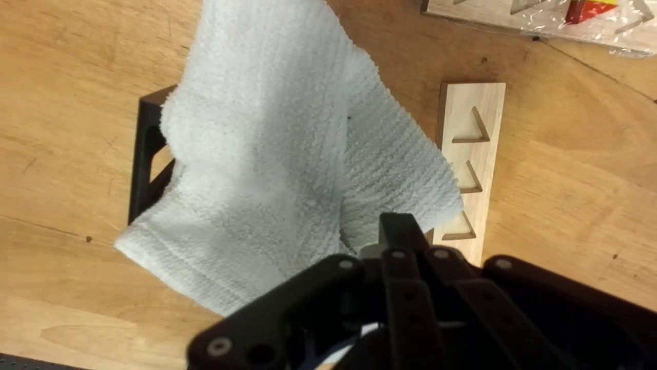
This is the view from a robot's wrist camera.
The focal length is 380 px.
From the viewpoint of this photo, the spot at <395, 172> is 19 centimetres away.
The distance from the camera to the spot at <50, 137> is 30 centimetres.
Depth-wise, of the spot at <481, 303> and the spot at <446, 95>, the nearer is the spot at <481, 303>.
